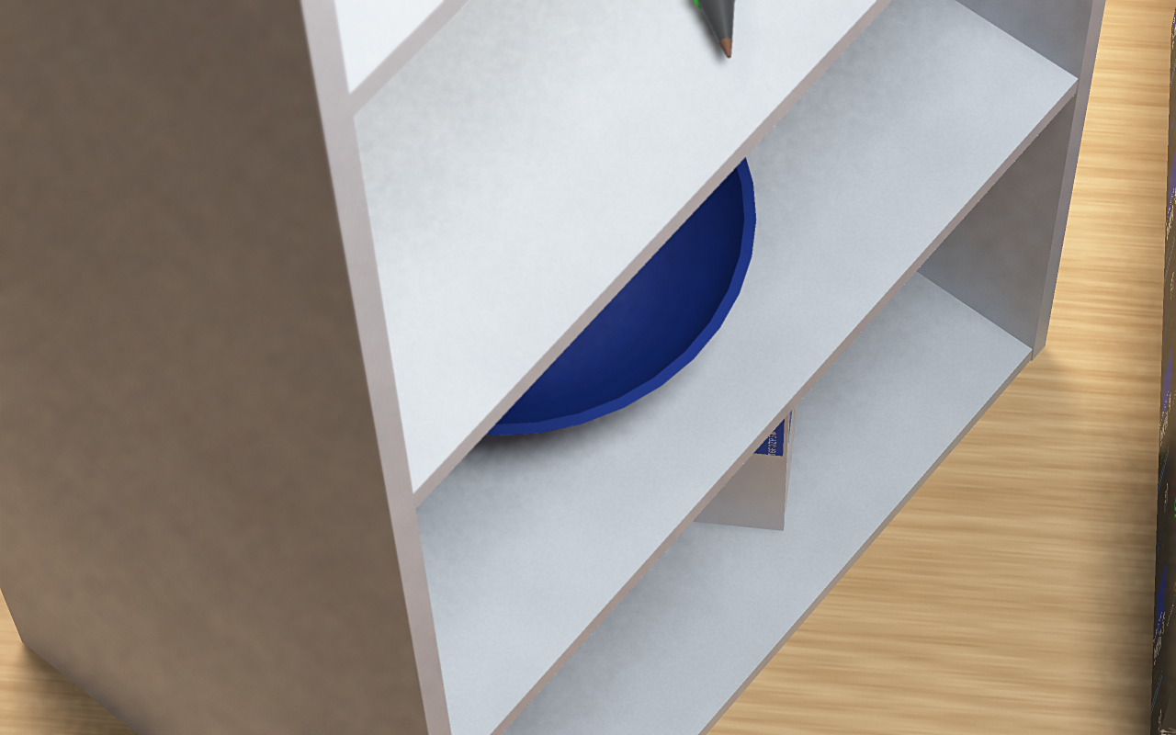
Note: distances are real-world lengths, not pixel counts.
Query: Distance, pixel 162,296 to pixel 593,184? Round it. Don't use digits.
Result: ten centimetres
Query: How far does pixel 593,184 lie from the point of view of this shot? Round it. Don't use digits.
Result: seventy-five centimetres
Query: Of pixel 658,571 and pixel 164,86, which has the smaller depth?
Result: pixel 164,86
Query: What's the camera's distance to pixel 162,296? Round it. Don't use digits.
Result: seventy-one centimetres
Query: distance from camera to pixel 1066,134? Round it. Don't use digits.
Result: ninety-six centimetres
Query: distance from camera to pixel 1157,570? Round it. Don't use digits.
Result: one hundred three centimetres
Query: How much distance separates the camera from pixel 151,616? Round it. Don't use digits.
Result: ninety-one centimetres
